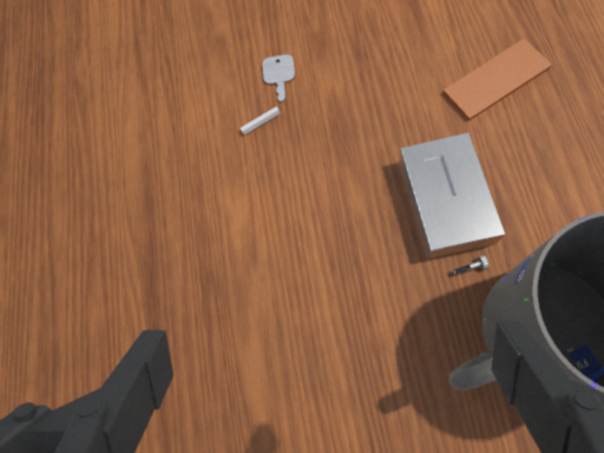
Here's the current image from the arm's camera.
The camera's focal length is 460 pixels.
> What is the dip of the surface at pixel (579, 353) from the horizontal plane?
Approximately 0 deg.
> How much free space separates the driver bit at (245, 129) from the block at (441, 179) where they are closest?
Approximately 10 cm.
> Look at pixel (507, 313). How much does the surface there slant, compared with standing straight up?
Approximately 1 deg.
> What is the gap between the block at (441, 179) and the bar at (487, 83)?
Approximately 2 cm.
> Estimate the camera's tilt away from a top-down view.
Approximately 20 deg.
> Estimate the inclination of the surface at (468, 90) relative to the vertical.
Approximately 90 deg.
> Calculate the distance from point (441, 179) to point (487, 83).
Approximately 10 cm.
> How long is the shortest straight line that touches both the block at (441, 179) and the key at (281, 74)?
Approximately 11 cm.
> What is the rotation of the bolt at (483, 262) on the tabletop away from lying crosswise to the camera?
Approximately 18 deg.
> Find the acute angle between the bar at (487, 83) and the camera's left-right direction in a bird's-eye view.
Approximately 32 deg.
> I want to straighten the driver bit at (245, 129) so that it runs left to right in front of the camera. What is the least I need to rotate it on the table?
Approximately 31 deg.
